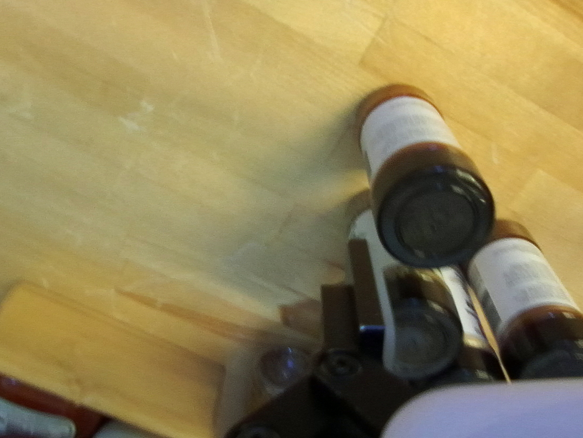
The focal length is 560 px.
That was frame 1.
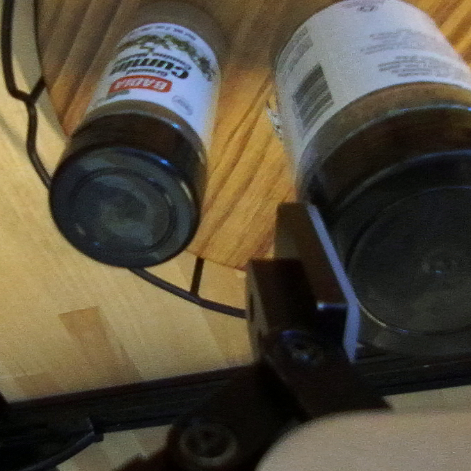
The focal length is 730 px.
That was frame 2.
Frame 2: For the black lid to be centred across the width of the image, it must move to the right.
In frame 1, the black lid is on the right.
